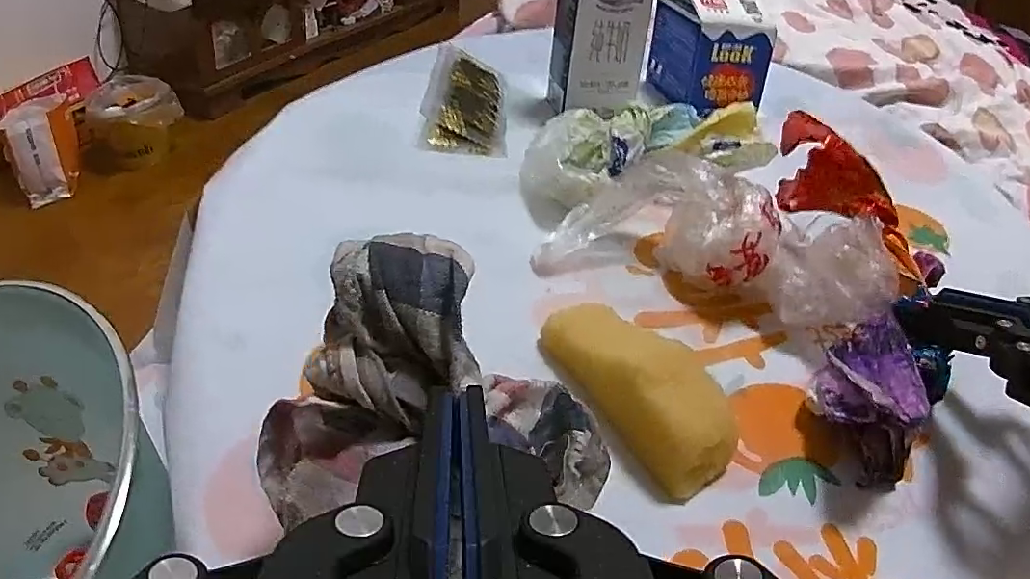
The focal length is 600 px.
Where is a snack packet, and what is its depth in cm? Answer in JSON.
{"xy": [466, 103], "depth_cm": 35.1}
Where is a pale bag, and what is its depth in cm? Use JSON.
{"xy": [577, 151], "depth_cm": 29.8}
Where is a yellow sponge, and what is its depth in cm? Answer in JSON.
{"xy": [640, 397], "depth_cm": 18.5}
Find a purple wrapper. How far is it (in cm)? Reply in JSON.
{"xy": [871, 387], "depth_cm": 16.6}
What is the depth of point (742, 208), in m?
0.239
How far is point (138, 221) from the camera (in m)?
1.294
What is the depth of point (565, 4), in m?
0.362
